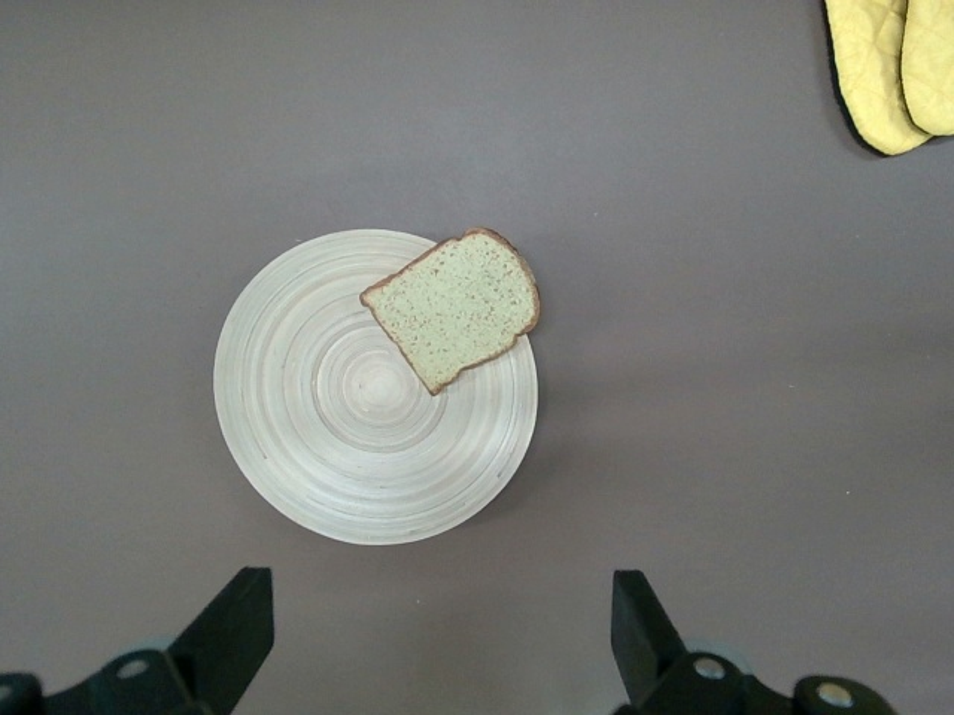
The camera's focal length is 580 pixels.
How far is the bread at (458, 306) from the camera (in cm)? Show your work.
Real size ≈ 10.9 cm
Opposite edges: (425, 253), (492, 359)
Size in the image = √((492 - 425)² + (359 - 253)²) = 125 px
Distance from the camera = focal length · real size / size in the image = 580 · 10.9 / 125 = 50.6 cm
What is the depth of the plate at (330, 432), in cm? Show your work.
Real size ≈ 30.0 cm
Opposite edges: (254, 277), (483, 505)
Size in the image = √((483 - 254)² + (505 - 277)²) = 323 px
Distance from the camera = focal length · real size / size in the image = 580 · 30.0 / 323 = 53.9 cm
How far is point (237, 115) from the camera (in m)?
0.526
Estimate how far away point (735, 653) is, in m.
0.616
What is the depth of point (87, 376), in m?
0.569
